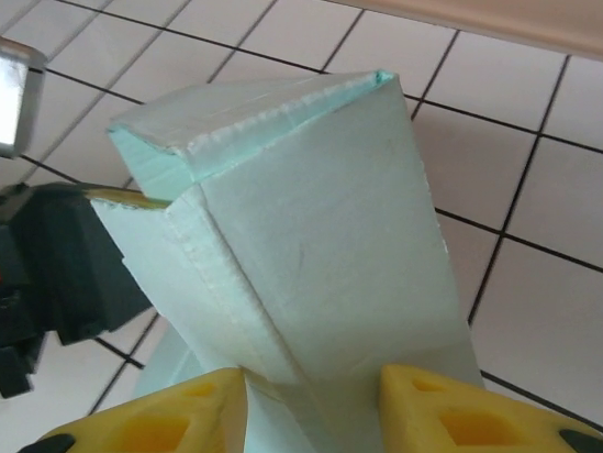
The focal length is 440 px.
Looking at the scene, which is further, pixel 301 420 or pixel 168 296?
pixel 168 296

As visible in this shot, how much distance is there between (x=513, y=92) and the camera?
0.372 metres

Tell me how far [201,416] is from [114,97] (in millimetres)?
439

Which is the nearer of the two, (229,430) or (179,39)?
(229,430)

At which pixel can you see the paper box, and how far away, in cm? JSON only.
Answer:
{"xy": [313, 246], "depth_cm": 7.8}

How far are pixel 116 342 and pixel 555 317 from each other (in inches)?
11.89

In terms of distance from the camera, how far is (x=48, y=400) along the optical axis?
11.73 inches

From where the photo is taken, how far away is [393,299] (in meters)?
0.089

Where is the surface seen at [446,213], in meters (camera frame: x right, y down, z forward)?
(0.109, -0.010, 0.327)

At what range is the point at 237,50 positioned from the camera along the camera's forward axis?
0.449 m

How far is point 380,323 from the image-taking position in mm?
88

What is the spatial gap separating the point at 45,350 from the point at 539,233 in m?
0.370

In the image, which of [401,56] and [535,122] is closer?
[535,122]

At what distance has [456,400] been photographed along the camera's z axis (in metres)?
0.072

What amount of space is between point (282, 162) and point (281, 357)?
1.39 inches

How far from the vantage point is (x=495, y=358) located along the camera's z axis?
0.896 feet

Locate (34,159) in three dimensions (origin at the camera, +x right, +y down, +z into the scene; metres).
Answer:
(-0.255, -0.064, 0.412)

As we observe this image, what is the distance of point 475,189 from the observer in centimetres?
33.3
